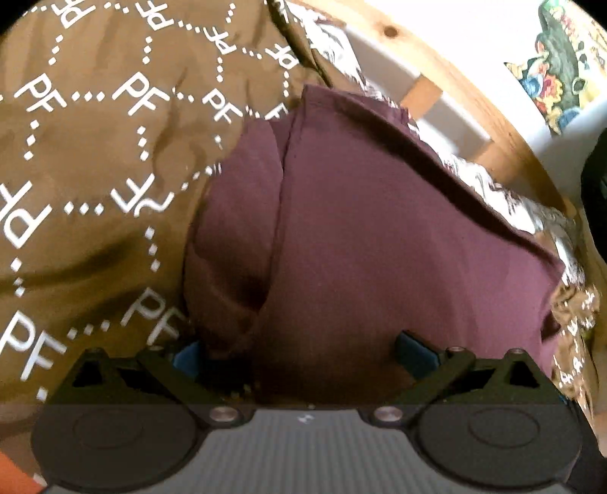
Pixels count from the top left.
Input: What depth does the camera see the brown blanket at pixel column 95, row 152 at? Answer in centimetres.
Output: That's 10.2 centimetres.
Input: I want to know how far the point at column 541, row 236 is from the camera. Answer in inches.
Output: 14.6 inches from the camera.
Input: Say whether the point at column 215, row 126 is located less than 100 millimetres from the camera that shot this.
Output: no
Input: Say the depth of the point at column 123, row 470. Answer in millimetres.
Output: The depth is 33 millimetres.
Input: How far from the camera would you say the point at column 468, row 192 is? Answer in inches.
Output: That's 7.6 inches.
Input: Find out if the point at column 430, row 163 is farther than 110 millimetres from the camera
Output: yes
